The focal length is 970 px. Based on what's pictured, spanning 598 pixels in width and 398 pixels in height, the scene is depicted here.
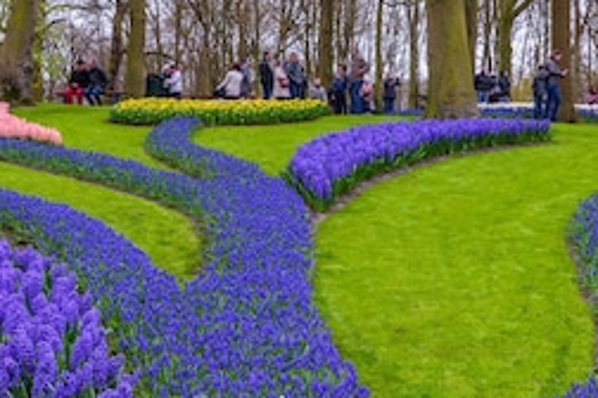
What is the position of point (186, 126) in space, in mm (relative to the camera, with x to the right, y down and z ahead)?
(-2095, -1335, 18231)

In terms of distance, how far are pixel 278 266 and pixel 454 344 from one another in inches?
60.3

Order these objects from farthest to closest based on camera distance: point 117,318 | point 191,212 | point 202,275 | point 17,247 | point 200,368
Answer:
point 191,212
point 17,247
point 202,275
point 117,318
point 200,368

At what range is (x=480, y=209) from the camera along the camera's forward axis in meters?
11.1

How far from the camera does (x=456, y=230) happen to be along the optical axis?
399 inches

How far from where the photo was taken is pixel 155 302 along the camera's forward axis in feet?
21.3

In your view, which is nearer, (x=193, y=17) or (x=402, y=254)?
(x=402, y=254)

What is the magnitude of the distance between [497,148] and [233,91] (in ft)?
33.0

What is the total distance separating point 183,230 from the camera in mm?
9978

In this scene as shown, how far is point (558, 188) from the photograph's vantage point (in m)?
12.3

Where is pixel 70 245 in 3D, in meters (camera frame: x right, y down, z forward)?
(-1.89, 0.39, 8.07)

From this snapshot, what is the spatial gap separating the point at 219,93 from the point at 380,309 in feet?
63.2

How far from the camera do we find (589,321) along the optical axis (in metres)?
7.30

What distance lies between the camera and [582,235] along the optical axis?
31.1 feet

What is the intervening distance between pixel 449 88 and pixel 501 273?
9.81 m

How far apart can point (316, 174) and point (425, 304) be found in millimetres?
3644

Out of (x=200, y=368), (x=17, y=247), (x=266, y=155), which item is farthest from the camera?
(x=266, y=155)

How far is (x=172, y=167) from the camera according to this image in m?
14.2

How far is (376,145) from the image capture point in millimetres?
13124

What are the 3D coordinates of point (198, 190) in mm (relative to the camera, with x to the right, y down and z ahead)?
(-1132, -86, 10964)

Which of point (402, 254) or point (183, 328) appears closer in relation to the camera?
point (183, 328)

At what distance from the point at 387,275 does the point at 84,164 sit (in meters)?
6.02
